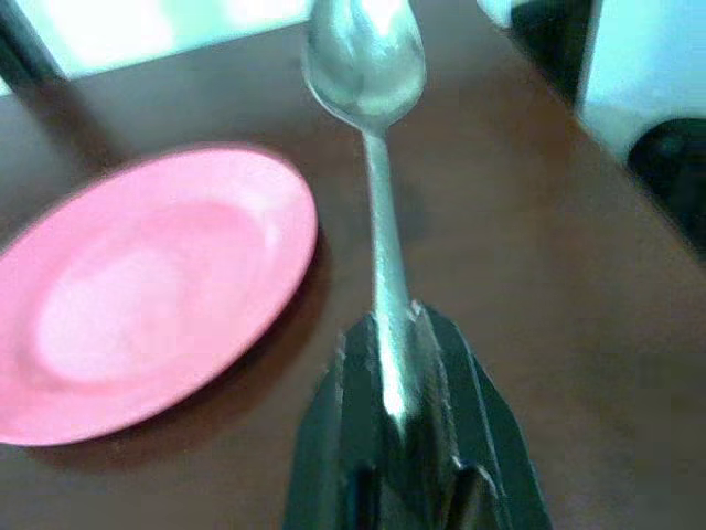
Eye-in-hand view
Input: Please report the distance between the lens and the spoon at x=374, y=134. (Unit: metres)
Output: About 0.157 metres
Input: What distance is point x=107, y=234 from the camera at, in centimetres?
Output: About 29.1 centimetres
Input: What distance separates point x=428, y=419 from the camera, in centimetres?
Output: About 7.9 centimetres
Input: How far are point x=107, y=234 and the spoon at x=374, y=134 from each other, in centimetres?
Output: About 21.8 centimetres
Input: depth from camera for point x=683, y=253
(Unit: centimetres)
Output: About 19.4 centimetres
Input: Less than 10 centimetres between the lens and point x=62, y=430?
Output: No
